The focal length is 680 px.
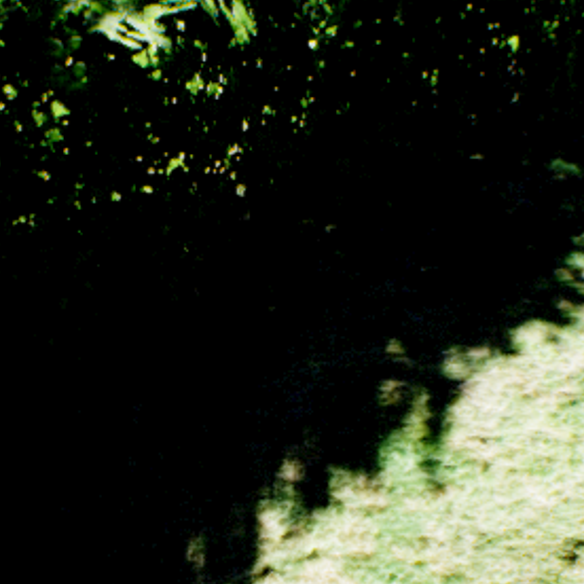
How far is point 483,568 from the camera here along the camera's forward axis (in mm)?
3498

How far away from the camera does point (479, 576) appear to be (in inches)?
136

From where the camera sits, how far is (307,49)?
4789 mm

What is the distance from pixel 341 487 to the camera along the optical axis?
3.86 m

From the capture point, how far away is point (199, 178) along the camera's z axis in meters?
4.99

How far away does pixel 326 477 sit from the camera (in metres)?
3.90

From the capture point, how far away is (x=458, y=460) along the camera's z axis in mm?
3982

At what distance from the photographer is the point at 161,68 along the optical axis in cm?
595

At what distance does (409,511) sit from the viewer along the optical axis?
3.77 meters
